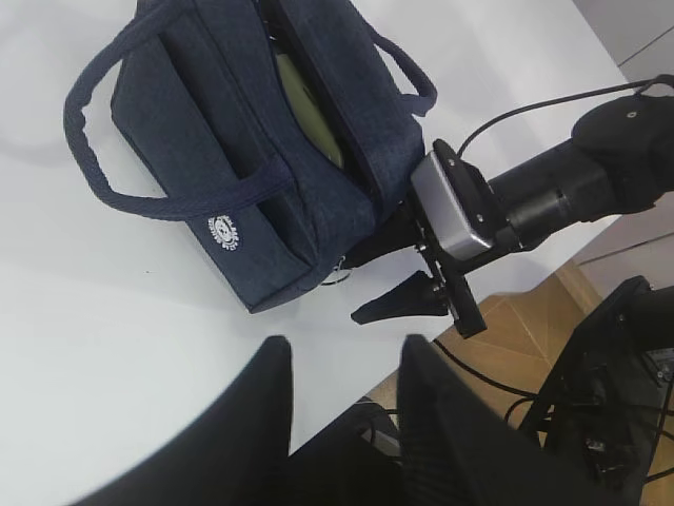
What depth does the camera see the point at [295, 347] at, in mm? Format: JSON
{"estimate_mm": 439}
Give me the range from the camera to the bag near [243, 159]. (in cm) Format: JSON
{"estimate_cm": 31.3}
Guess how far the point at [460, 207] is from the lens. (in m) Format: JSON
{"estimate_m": 0.318}
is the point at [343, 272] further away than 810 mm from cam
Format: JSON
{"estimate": false}
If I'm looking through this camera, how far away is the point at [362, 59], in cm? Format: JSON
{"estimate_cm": 34.9}
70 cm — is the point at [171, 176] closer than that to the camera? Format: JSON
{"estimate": true}
